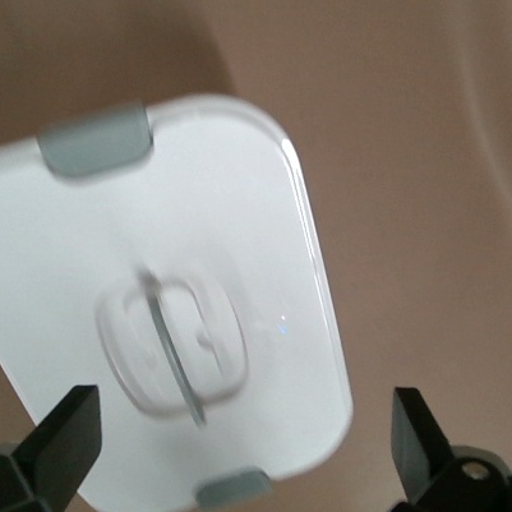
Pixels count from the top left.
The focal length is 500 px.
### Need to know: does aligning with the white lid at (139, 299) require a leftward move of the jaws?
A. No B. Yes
B.

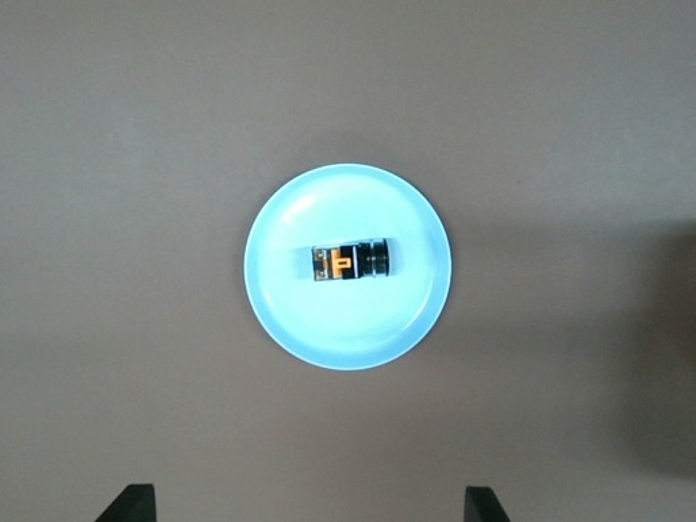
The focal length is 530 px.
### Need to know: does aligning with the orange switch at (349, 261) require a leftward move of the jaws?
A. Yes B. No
B.

